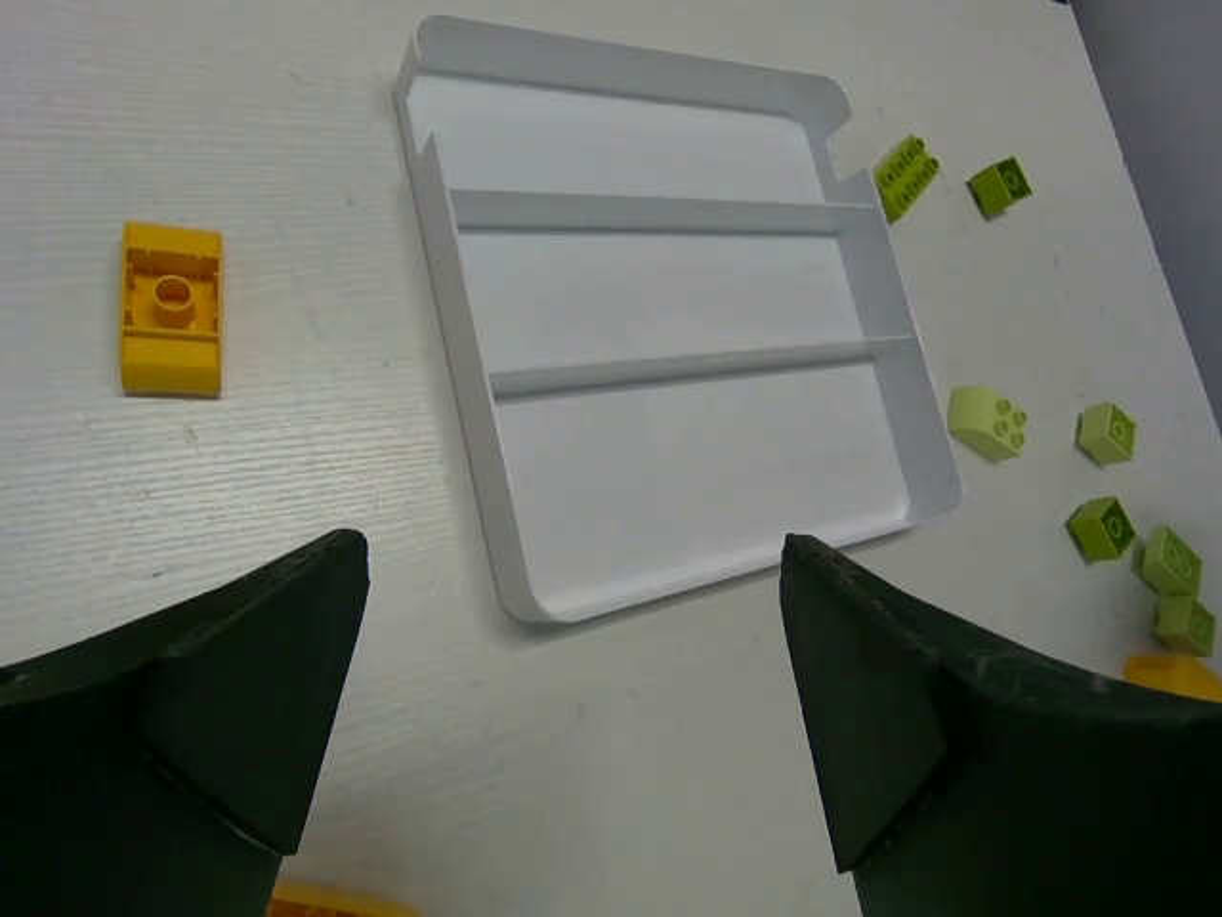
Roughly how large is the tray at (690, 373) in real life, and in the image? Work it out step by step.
Actual size ≈ 26.8 cm
Edges: (593, 43), (739, 573)
Size in the image = √((739 − 593)² + (573 − 43)²) = 550 px
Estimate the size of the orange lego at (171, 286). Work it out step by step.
Actual size ≈ 6.0 cm
Edges: (171, 226), (171, 394)
Size in the image = 394 − 226 = 168 px
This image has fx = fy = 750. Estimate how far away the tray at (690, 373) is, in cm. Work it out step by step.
Distance from the camera = focal length × actual size ÷ size in the image = 750 × 26.8 ÷ 550 = 36.5 cm
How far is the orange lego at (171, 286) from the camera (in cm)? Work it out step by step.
Distance from the camera = focal length × actual size ÷ size in the image = 750 × 6.0 ÷ 168 = 26.8 cm
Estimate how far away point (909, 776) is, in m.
0.09
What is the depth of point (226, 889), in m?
0.10
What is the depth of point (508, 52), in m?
0.35
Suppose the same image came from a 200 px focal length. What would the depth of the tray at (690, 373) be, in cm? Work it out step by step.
Distance from the camera = focal length × actual size ÷ size in the image = 200 × 26.8 ÷ 550 = 9.7 cm
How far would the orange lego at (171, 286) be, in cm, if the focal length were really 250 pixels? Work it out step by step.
Distance from the camera = focal length × actual size ÷ size in the image = 250 × 6.0 ÷ 168 = 8.9 cm
